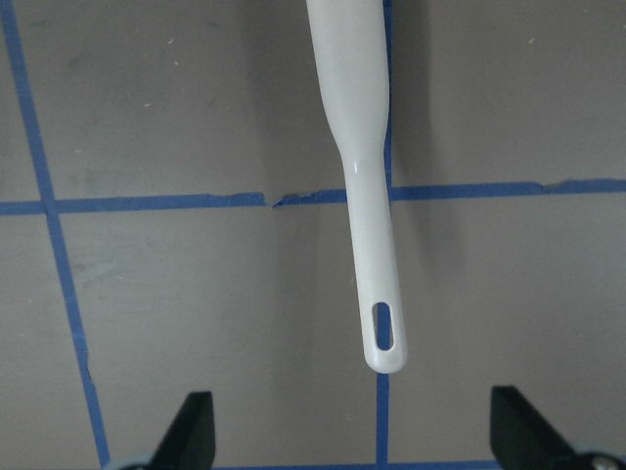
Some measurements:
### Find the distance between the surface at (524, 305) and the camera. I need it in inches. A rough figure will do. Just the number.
13

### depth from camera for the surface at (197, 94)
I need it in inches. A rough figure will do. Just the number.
12

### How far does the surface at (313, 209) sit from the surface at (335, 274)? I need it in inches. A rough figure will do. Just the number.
2

